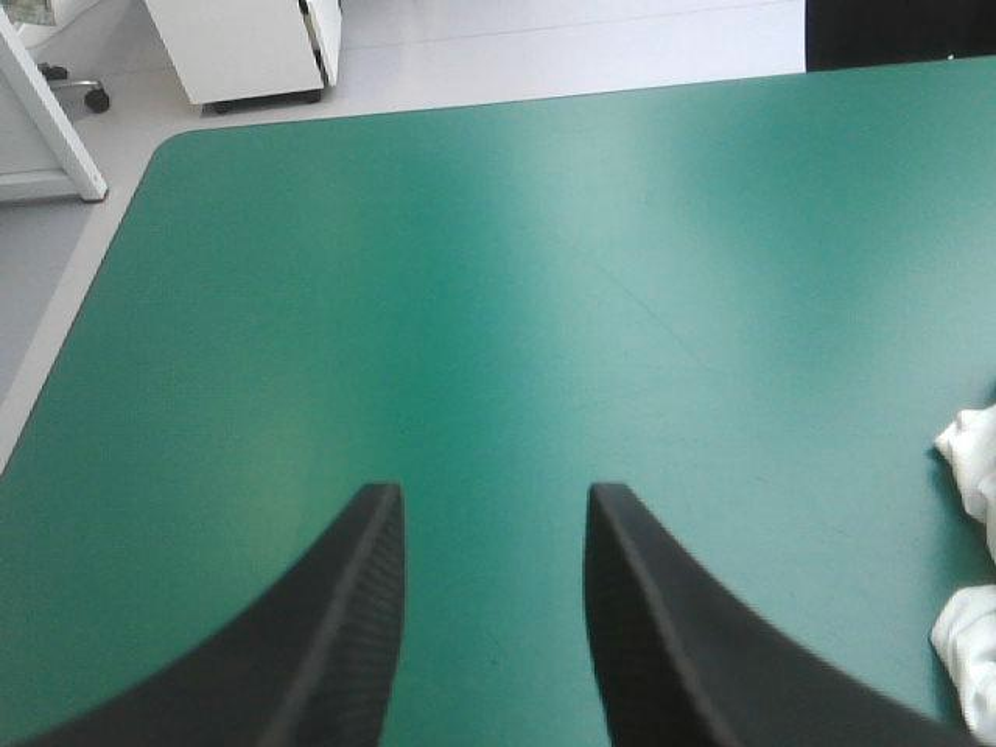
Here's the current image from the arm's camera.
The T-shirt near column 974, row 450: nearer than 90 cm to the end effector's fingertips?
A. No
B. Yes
B
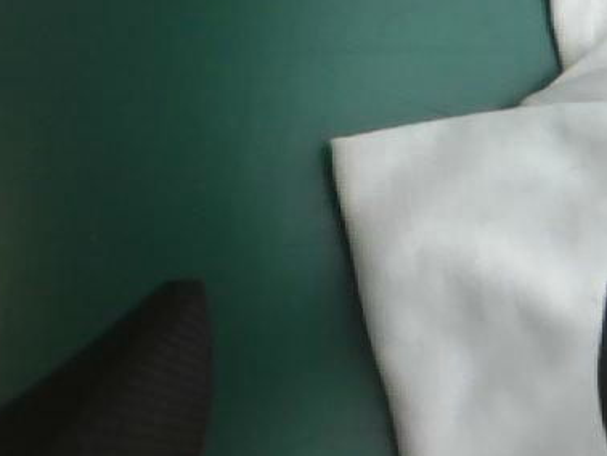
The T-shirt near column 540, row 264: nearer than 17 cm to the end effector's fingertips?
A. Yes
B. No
A
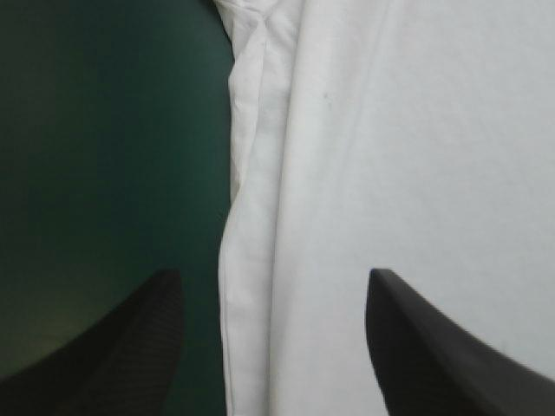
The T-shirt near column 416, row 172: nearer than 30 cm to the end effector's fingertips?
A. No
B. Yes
B
